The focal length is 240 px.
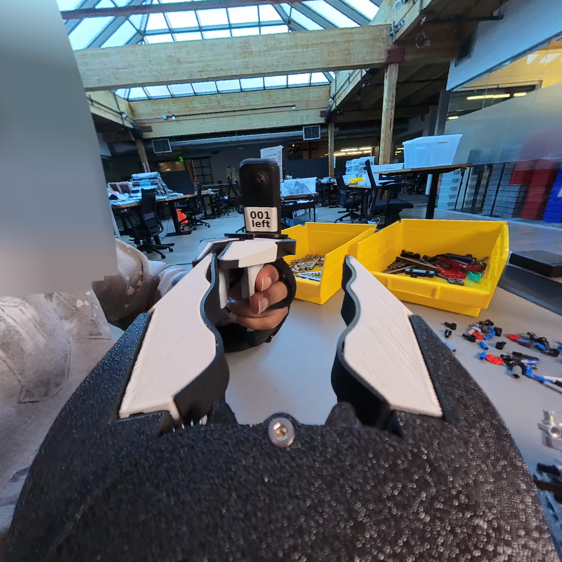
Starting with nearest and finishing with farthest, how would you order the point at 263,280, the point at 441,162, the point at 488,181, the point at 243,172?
the point at 263,280
the point at 243,172
the point at 441,162
the point at 488,181

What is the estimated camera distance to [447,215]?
4838 mm

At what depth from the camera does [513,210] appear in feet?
13.75

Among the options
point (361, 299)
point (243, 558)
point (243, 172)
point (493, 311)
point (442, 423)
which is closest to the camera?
point (243, 558)

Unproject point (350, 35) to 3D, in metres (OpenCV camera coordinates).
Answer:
(1.259, -4.426, 4.252)

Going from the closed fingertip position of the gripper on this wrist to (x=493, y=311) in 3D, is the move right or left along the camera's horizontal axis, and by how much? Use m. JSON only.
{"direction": "right", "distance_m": 0.346}

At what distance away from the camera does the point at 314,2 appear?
4810 mm

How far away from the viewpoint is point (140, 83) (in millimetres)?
4213

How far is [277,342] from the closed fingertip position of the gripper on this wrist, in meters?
0.23

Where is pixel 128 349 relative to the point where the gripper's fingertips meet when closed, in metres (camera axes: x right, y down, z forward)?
(-0.049, 0.036, -0.077)

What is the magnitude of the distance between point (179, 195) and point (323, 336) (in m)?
4.71

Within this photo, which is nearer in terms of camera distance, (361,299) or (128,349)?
(128,349)

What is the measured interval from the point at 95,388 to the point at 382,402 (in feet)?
0.25

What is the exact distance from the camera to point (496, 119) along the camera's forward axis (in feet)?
13.41

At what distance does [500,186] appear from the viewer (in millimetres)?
4353

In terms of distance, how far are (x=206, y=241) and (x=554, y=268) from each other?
66.0cm

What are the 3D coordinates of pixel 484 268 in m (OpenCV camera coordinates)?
(0.440, -0.027, 0.509)

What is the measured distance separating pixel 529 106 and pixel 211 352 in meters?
5.79

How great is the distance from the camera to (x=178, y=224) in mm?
4802

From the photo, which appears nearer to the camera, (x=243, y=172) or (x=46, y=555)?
(x=46, y=555)

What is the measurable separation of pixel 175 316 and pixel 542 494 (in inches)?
10.33

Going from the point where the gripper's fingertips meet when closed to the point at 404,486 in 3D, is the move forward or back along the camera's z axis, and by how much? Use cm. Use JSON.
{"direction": "back", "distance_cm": 10.9}

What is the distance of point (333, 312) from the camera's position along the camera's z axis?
1.387 feet

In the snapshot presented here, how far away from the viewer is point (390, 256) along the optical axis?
0.59 m

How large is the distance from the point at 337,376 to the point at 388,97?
6169 mm

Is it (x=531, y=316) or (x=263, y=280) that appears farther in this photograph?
(x=531, y=316)

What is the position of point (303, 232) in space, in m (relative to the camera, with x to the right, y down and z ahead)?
(0.067, -0.144, 0.704)
